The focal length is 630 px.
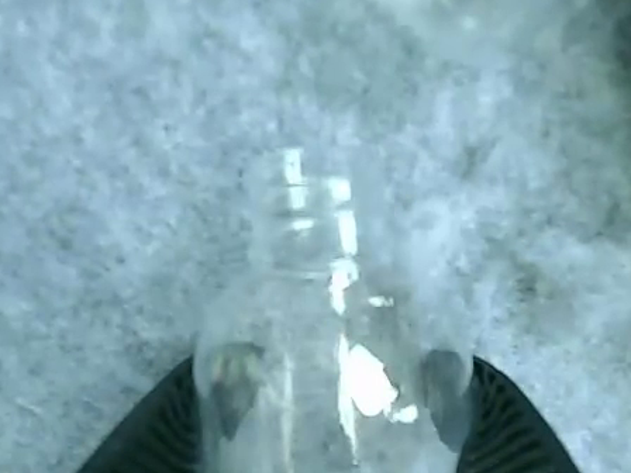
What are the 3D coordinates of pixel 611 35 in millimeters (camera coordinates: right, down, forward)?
(44, -30, 91)

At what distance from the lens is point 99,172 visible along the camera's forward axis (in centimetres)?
10.9

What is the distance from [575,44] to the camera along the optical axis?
92 mm

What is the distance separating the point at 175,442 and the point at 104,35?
0.204 ft

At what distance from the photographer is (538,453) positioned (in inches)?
3.49

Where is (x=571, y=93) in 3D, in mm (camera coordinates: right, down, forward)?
(39, -22, 95)

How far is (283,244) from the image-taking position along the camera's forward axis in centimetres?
10.2

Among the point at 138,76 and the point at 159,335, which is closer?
the point at 138,76

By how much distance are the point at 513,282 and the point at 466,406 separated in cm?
2.3

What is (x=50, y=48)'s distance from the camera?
3.97 inches

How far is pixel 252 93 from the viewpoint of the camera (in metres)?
0.10

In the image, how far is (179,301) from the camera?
0.12 m

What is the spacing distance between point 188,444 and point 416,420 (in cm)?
3.5

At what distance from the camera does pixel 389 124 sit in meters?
0.10

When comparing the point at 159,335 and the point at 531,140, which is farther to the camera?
the point at 159,335

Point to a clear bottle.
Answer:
[299, 227]

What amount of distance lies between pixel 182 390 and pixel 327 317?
1.08 inches
